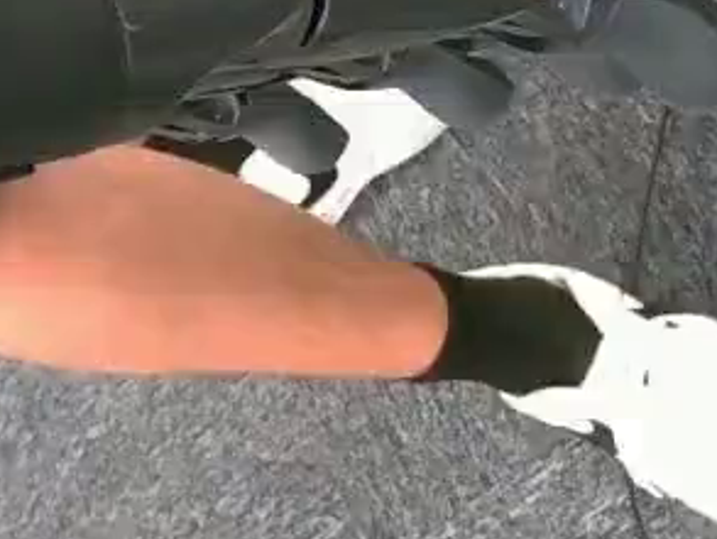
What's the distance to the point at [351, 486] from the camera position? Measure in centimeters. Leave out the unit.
79.4
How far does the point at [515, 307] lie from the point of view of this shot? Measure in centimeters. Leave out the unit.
55.3
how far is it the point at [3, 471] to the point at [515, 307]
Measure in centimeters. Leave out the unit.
71.4
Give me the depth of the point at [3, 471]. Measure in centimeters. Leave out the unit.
108.5
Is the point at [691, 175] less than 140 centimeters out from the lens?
yes
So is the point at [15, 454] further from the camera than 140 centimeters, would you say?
no
